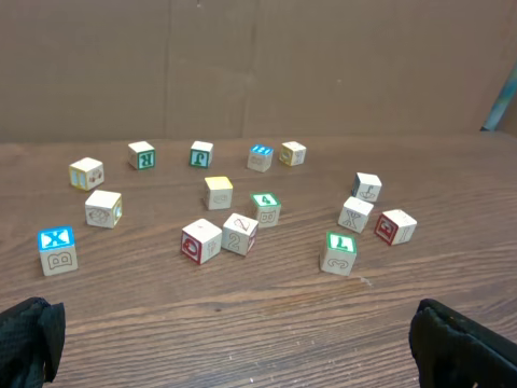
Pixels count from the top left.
The side of the image the green-faced cube at (338, 248) must move toward to reach the whitish cube at (240, 226) is the left.
The horizontal direction the wooden cube at (203, 235) must move in the image to reach the green-faced cube at (338, 248) is right.
